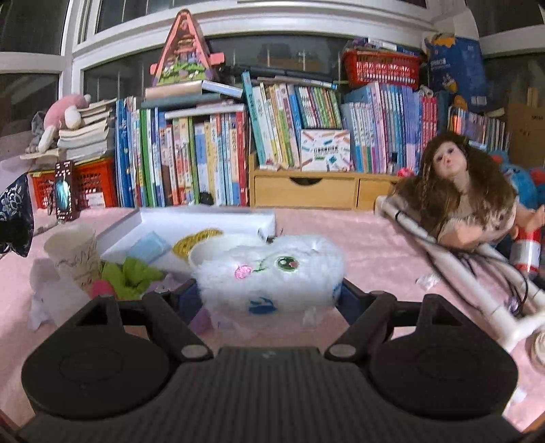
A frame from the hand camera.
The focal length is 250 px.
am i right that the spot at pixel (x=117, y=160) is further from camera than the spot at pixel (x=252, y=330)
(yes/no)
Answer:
yes
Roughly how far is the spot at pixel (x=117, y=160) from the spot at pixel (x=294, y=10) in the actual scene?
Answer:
~66.4 centimetres
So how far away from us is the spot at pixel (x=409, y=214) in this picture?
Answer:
~40.7 centimetres
